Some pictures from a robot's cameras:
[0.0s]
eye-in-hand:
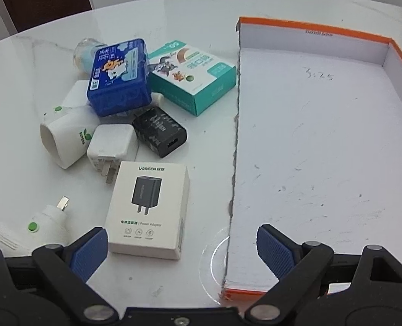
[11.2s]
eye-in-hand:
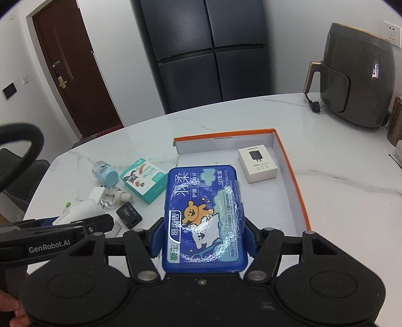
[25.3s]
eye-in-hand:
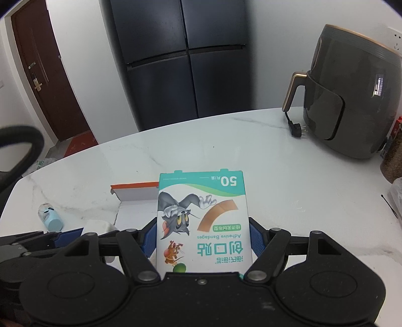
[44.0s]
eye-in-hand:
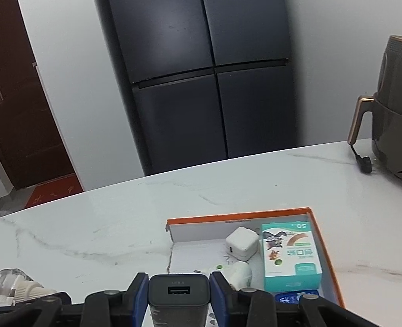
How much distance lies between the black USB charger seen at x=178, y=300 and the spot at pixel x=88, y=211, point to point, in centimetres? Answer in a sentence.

The straight-line distance between the black USB charger seen at x=178, y=300 and the spot at pixel x=88, y=211 is 52.6 cm.

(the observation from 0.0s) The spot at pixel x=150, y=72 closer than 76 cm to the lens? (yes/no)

yes

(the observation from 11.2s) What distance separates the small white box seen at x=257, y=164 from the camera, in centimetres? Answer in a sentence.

The camera sees the small white box seen at x=257, y=164 at a depth of 34.2 cm.

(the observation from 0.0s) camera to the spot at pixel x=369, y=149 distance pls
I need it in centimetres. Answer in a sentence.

Along the camera's viewing axis, the spot at pixel x=369, y=149 is 25.8 cm out.

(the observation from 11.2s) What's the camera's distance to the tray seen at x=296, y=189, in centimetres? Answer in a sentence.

The tray seen at x=296, y=189 lies at roughly 26.8 cm from the camera.

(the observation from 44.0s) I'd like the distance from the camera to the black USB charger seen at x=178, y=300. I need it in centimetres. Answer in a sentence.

The black USB charger seen at x=178, y=300 appears at a camera distance of 11.2 cm.

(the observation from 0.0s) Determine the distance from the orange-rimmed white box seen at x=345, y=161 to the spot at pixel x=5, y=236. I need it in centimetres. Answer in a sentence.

A straight line from the orange-rimmed white box seen at x=345, y=161 to the spot at pixel x=5, y=236 would be 30.2 cm long.

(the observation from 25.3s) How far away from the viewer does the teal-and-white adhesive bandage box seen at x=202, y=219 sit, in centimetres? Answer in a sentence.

From where the picture was taken, the teal-and-white adhesive bandage box seen at x=202, y=219 is about 12.0 cm away.

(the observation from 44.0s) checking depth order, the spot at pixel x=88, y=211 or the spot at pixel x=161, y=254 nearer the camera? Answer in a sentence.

Out of the spot at pixel x=88, y=211 and the spot at pixel x=161, y=254, closest to the camera is the spot at pixel x=161, y=254.

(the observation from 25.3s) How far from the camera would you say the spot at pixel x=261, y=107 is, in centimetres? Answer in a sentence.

The camera sees the spot at pixel x=261, y=107 at a depth of 127.3 cm.

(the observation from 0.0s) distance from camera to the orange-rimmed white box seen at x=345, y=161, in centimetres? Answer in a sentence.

Looking through the camera, the orange-rimmed white box seen at x=345, y=161 is about 25.2 cm away.

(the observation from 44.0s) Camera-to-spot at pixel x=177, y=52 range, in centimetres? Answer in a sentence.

The depth of the spot at pixel x=177, y=52 is 125.1 cm.

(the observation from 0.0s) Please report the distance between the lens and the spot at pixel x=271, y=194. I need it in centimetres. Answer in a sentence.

The z-distance from the camera to the spot at pixel x=271, y=194 is 23.9 cm.

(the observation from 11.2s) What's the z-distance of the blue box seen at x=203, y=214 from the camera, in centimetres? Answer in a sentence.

As far as I can tell, the blue box seen at x=203, y=214 is 12.1 cm from the camera.

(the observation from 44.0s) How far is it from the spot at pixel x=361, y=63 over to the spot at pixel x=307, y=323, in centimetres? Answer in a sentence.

The direct distance between the spot at pixel x=361, y=63 and the spot at pixel x=307, y=323 works out to 109.5 cm.

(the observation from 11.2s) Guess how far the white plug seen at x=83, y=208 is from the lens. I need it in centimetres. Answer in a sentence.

From the lens, the white plug seen at x=83, y=208 is about 15.9 cm away.

